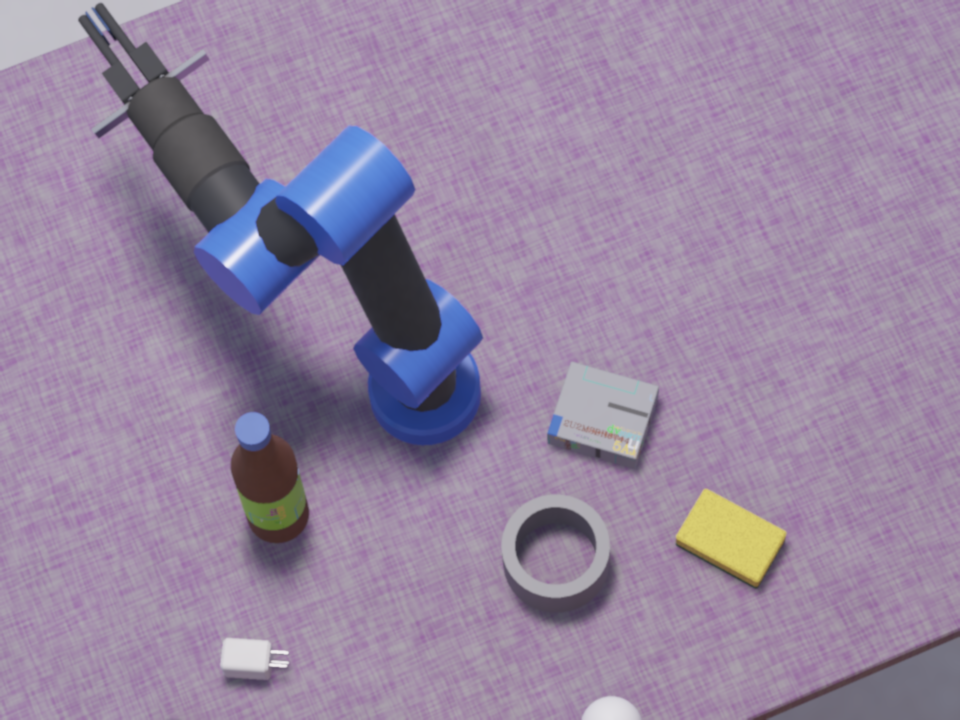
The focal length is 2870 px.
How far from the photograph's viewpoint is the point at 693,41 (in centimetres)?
291.4

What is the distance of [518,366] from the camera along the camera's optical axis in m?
2.79

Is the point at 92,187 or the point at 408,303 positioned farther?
the point at 92,187

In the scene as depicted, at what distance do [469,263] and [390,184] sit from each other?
39.3cm

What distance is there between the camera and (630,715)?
8.534ft

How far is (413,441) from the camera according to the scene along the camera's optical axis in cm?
274.9

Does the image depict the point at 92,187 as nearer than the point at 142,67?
No

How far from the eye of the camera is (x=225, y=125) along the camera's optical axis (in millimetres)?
2896

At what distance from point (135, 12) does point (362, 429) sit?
136.5 centimetres

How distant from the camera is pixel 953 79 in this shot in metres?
2.89

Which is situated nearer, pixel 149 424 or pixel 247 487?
pixel 247 487

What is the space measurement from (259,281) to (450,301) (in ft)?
0.70

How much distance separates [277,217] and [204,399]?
358 mm

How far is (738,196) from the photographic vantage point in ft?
9.34

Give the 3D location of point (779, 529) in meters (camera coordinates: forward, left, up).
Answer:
(2.690, -0.281, -0.159)

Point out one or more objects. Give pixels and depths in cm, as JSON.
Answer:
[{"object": "bottle", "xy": [268, 481], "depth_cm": 258.6}, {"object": "sponge", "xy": [730, 538], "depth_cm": 268.9}]

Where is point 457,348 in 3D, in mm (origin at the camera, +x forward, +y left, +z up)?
(2634, 21, 11)

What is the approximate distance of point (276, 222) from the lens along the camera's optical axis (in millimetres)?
2480
